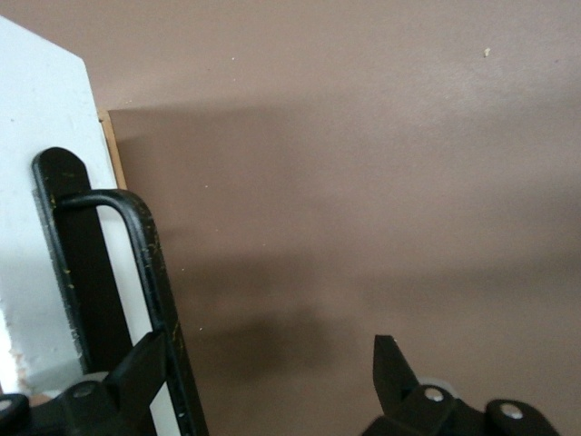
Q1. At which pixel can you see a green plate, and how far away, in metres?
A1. not in this picture

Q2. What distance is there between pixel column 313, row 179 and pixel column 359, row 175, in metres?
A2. 0.037

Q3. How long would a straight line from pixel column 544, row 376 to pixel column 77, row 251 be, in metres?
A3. 0.342

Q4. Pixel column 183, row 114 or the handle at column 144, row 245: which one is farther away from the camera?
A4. pixel column 183, row 114

